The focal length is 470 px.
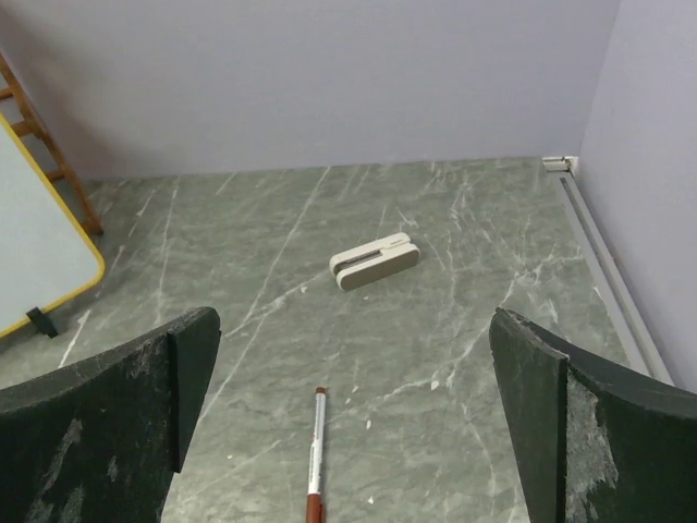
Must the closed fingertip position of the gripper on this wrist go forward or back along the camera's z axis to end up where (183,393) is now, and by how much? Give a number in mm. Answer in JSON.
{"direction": "back", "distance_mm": 26}

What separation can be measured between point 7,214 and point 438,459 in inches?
20.49

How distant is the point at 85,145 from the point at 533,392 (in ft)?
2.66

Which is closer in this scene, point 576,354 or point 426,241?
point 576,354

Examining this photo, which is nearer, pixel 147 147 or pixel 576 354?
pixel 576 354

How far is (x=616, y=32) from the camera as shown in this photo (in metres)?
0.57

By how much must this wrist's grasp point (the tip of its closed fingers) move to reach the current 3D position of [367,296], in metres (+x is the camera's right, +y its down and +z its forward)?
(0.021, 0.023, 0.402)

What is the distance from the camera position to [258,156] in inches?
29.40

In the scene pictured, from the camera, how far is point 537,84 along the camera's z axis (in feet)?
2.10

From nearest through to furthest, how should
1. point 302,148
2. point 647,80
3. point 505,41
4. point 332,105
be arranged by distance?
point 647,80
point 505,41
point 332,105
point 302,148

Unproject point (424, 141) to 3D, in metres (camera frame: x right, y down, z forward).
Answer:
(0.116, -0.183, 0.713)

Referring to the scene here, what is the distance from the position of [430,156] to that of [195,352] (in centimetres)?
65.0

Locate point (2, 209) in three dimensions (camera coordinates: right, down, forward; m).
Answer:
(-0.377, -0.057, 0.530)

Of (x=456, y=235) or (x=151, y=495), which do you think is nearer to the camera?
(x=151, y=495)

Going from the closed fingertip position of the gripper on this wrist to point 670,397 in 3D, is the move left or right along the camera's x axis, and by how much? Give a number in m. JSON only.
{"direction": "right", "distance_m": 0.050}

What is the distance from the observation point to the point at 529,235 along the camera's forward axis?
0.59 meters

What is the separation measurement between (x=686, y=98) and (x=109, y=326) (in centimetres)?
66.1

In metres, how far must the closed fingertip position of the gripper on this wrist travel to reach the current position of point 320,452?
0.31

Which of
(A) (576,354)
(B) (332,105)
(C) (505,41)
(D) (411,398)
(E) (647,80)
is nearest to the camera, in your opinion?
(A) (576,354)

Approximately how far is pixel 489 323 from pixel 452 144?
32.1 centimetres

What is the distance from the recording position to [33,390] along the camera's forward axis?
8.8 cm

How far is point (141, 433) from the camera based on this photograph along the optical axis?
0.10 metres

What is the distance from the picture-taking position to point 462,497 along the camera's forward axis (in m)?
0.39

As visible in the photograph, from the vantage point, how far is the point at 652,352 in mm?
464

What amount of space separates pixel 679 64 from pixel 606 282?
0.24m

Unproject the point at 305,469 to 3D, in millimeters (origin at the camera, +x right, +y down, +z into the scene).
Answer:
(-38, 184, 420)

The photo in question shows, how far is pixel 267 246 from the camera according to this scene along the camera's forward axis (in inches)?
24.80
